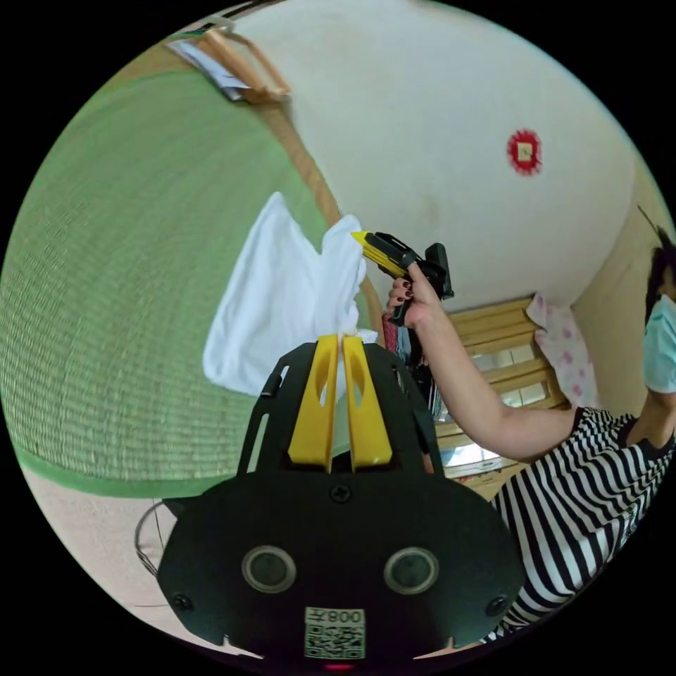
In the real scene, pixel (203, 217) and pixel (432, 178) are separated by 42.8 inches, point to point.
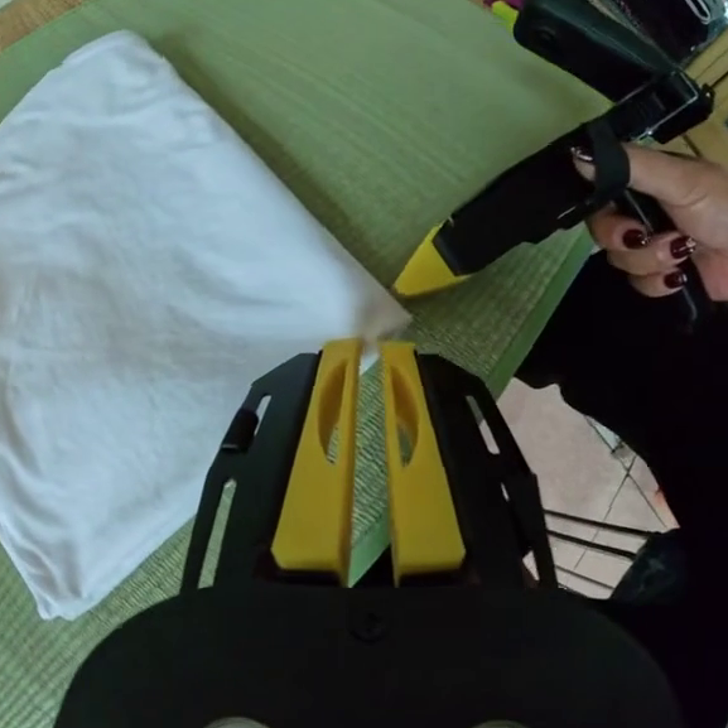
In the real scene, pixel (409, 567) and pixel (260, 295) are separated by 6.8 inches, point to point.
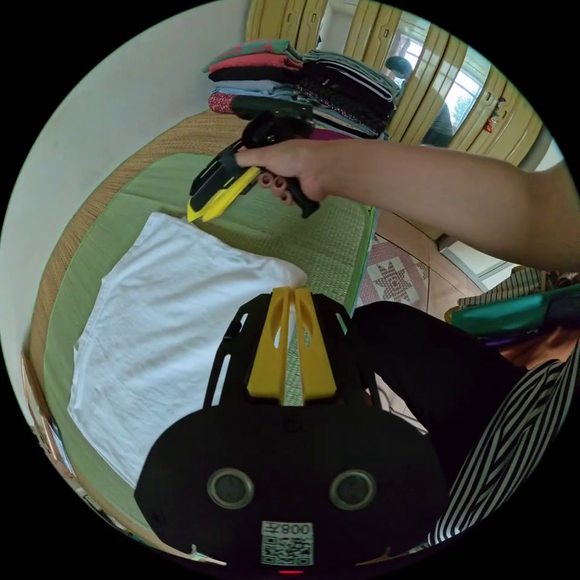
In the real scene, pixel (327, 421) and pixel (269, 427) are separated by 0.8 inches, point to point.
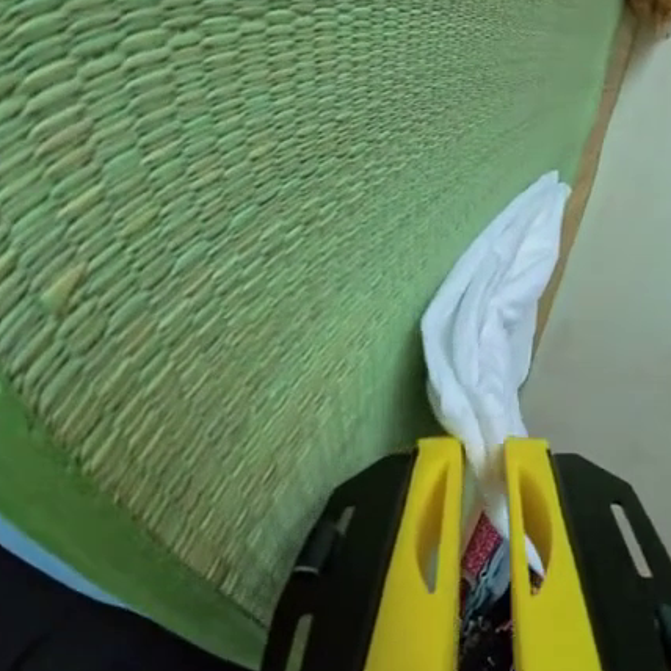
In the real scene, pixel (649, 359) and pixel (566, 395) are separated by 12.2 inches, point to point.
